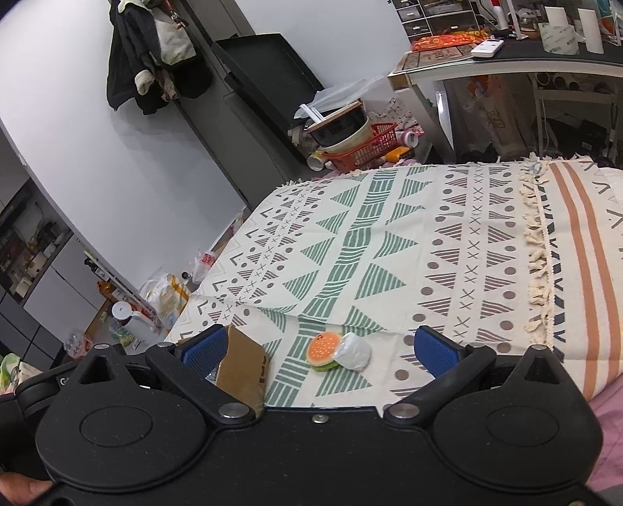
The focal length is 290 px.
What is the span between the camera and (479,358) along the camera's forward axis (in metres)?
0.076

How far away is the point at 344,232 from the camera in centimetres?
57.9

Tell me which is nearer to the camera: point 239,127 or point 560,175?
point 560,175

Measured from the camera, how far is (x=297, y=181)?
0.931 meters

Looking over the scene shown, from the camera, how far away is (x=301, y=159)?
0.945 m

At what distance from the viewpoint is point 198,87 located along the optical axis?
1178 millimetres

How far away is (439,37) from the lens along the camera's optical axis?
541 mm

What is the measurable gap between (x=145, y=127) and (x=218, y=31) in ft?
2.222

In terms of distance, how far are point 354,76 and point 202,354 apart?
3.649 feet

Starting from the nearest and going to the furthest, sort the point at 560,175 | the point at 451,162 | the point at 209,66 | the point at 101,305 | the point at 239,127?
the point at 560,175, the point at 451,162, the point at 209,66, the point at 239,127, the point at 101,305

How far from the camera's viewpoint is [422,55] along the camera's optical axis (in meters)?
0.541

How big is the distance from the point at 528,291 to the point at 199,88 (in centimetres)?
152.4

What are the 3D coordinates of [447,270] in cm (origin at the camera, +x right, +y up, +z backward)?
(18.8, -2.1, -40.2)

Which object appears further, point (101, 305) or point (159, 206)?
point (101, 305)

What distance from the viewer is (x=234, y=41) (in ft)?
2.437

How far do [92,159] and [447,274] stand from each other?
5.185ft

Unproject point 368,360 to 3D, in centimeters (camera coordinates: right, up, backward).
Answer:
(6.2, -13.5, -35.8)

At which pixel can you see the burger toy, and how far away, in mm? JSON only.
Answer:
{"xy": [325, 350], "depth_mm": 372}
